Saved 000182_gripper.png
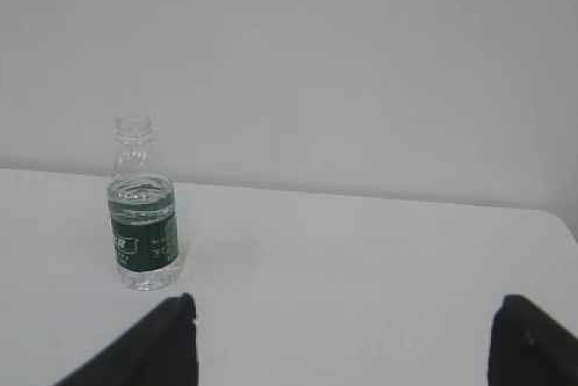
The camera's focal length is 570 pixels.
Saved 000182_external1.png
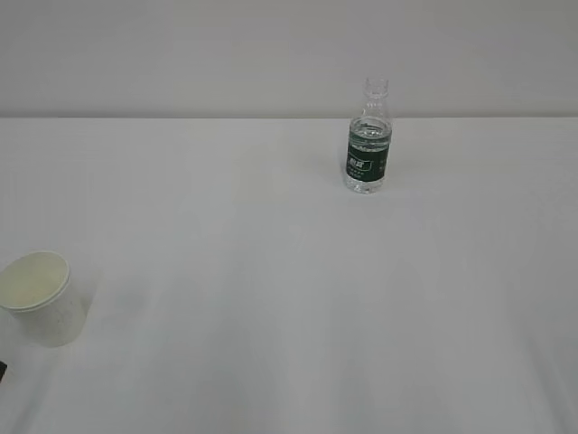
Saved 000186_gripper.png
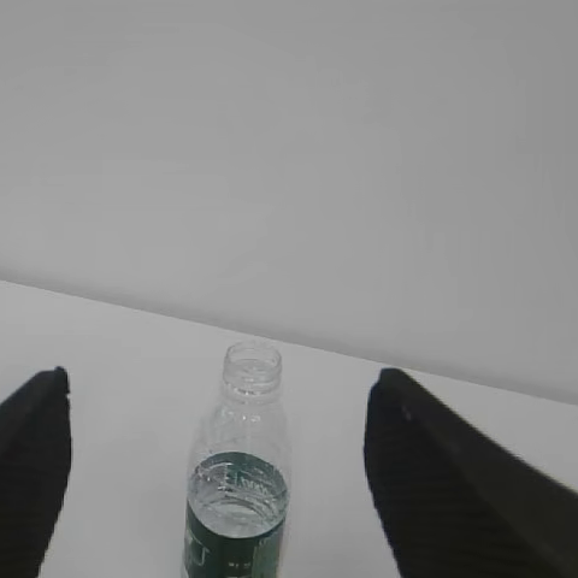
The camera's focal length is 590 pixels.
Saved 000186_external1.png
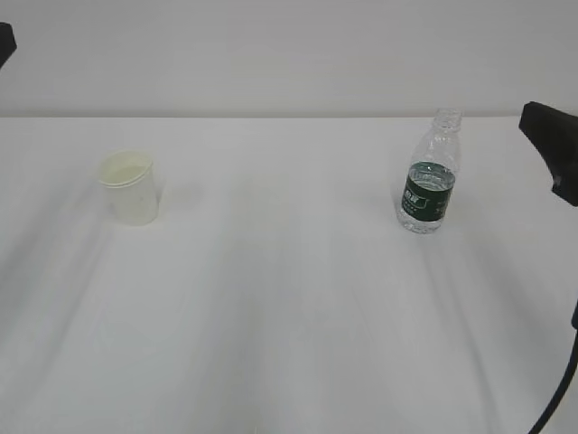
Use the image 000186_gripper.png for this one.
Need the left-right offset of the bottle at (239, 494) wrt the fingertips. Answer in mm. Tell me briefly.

That's 15 mm to the right.

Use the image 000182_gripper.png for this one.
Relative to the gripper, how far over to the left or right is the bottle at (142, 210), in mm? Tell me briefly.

It comes to 175 mm to the left.

